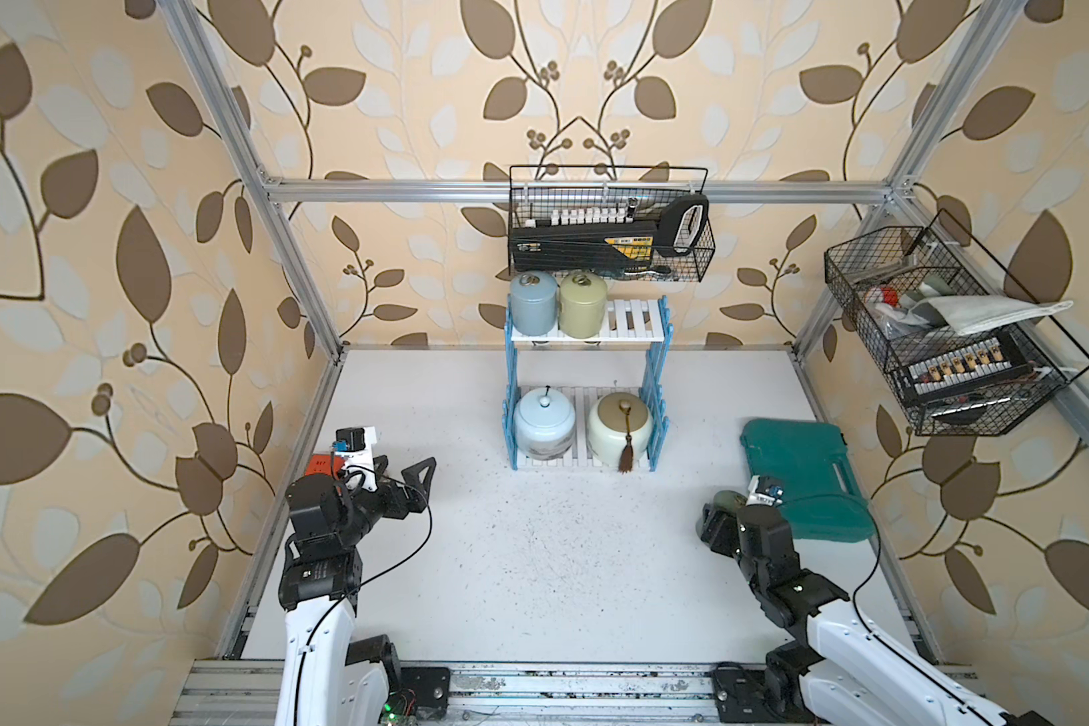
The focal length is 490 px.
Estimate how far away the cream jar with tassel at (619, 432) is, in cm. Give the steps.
Physical size ~ 16.1 cm
Edges: (619, 391), (619, 472)
Apparent size = 472 - 391 = 81 px
Depth = focal length * physical size / apparent size = 490 * 16.1 / 81 = 97.4 cm
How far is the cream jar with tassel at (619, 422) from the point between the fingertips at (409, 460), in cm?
39.4
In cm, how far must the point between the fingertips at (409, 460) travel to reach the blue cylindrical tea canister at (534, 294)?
33.9
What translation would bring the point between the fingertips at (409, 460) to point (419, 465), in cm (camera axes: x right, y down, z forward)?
3.3, -0.1, -6.4
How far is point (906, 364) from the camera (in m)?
0.740
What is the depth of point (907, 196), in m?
0.895
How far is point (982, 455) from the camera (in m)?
0.777
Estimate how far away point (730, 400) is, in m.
1.237
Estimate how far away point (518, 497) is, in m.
0.972
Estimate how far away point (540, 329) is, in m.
0.875
